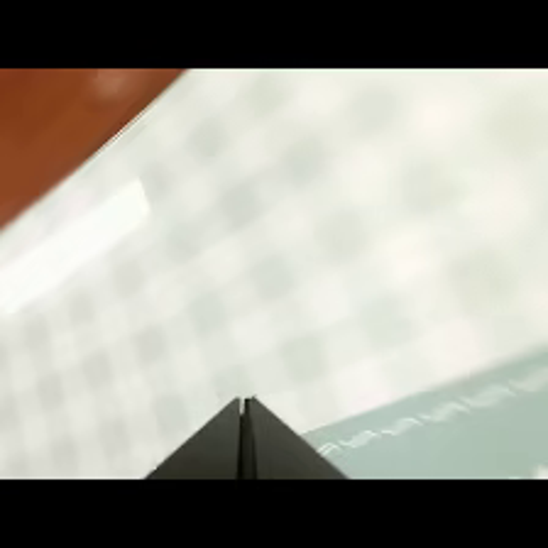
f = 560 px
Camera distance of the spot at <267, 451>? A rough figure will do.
approximately 15 cm
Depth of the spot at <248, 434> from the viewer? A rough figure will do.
approximately 17 cm
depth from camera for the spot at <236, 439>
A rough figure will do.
approximately 16 cm
